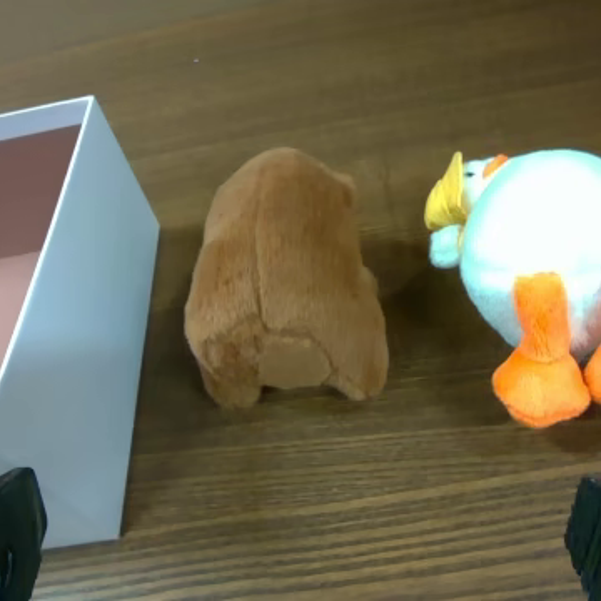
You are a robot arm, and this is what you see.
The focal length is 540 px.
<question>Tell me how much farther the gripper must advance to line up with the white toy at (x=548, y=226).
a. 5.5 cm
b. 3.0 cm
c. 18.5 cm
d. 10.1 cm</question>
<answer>d</answer>
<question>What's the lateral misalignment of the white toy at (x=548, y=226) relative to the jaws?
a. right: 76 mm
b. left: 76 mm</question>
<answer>a</answer>
